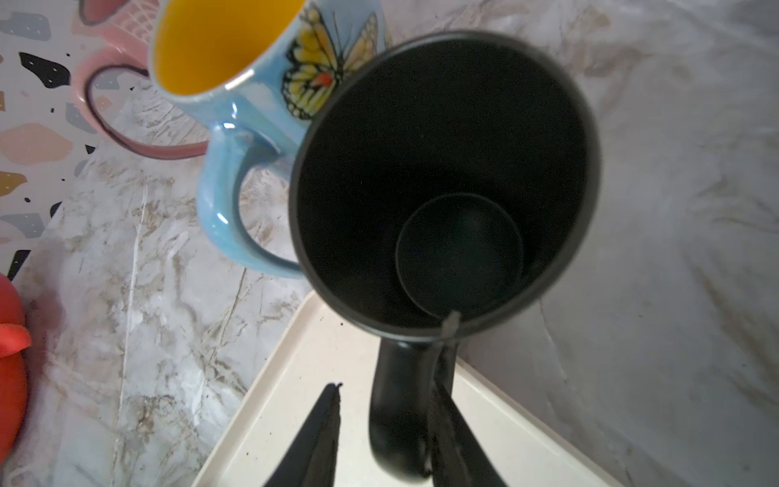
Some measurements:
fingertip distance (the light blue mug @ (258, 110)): 9.8 cm
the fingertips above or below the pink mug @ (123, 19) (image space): below
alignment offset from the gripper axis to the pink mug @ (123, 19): 11.5 cm to the left and 11.6 cm up
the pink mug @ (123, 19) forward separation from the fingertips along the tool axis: 9.1 cm
